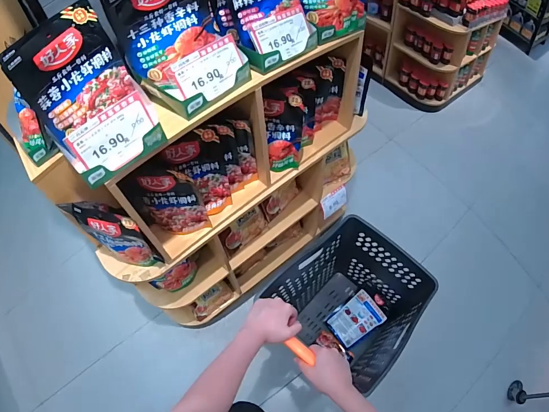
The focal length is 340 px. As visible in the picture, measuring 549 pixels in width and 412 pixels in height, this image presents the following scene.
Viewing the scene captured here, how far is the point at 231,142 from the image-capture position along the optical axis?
0.819 meters

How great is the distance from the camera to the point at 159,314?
1.442 metres

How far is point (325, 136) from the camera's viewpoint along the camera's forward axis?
3.568 feet

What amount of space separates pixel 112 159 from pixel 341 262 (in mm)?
1083

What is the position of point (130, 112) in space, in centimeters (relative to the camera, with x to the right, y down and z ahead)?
(-23.8, -16.6, 52.8)

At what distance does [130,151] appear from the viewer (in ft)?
1.846

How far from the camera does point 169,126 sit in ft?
2.022

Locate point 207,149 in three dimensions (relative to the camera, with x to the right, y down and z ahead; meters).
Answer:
(-0.157, -0.138, 0.802)

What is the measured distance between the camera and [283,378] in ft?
4.424

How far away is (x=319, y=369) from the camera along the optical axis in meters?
0.526

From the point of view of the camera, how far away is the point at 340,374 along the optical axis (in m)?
0.508

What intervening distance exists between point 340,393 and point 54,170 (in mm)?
719

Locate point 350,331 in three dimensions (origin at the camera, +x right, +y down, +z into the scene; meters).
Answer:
(0.316, 0.498, 1.296)

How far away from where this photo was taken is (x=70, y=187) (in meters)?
0.674

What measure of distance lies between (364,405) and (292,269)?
1.857ft
